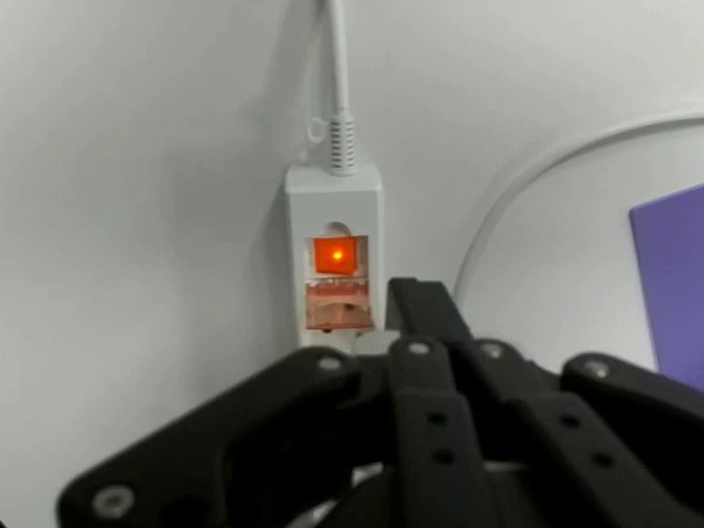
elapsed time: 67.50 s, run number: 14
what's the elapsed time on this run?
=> 67.50 s
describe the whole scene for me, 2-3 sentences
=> A white power strip with a glowing orange-red rocker switch lies on a plain white surface, with a white cord coming out of its top end. Black gripper parts with visible screws fill the bottom of the view and cover the lower part of the strip. Another stretch of white cable curves across the right side, near a flat purple item at the edge.
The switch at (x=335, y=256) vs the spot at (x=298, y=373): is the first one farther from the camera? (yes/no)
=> Yes.
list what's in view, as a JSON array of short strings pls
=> ["white power strip", "lit orange-red switch", "white cable", "purple flat item", "black gripper", "white surface"]
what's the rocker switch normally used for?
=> It's normally used to turn the power on or off.
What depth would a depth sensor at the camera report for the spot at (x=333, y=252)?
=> 13.5 in.
